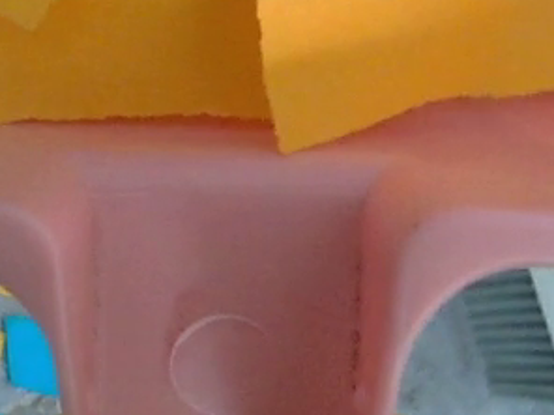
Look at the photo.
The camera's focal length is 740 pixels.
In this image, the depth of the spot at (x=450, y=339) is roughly 21.8 inches.
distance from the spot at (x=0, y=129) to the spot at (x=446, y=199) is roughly 1.6 inches
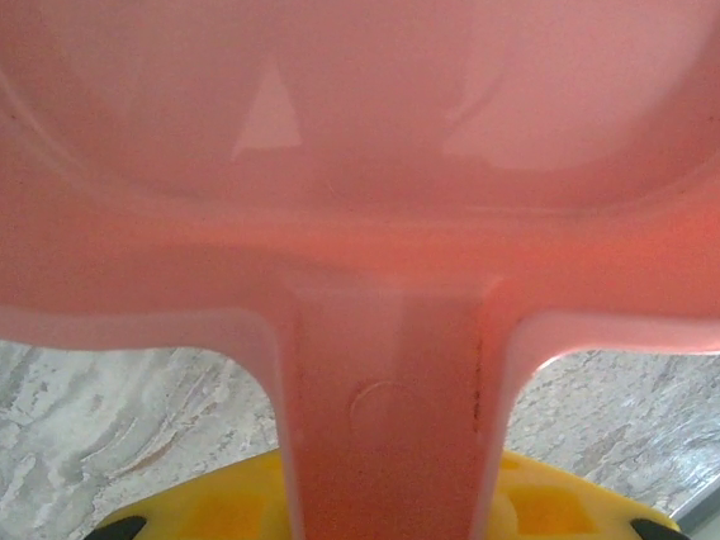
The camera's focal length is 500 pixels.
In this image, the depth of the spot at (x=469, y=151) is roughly 3.0 inches.
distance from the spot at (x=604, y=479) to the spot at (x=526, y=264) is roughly 5.2 inches
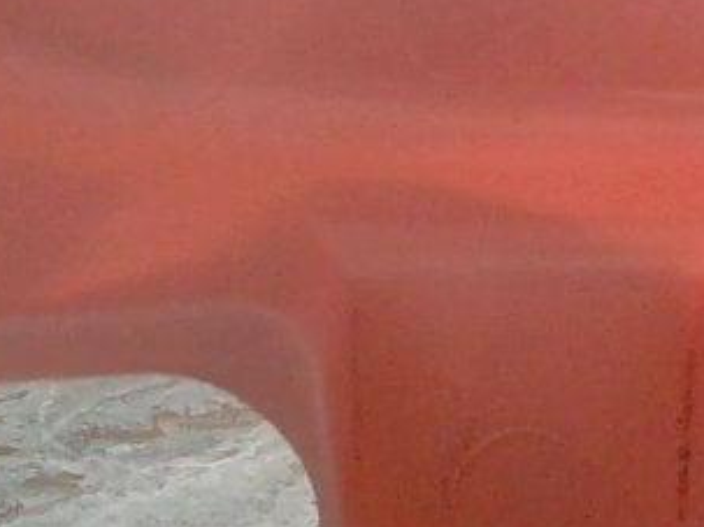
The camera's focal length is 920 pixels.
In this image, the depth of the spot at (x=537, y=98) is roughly 3.0 inches.
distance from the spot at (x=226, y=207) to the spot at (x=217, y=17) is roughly 1.0 inches
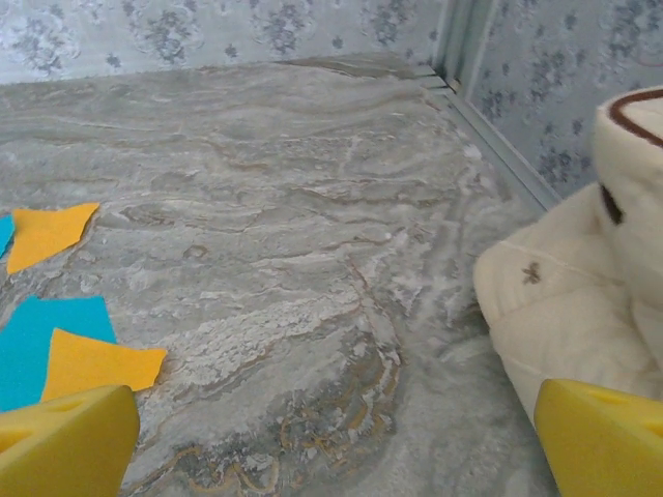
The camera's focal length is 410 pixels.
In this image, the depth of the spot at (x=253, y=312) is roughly 8.9 inches.
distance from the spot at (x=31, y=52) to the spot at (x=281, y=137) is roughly 10.3 inches
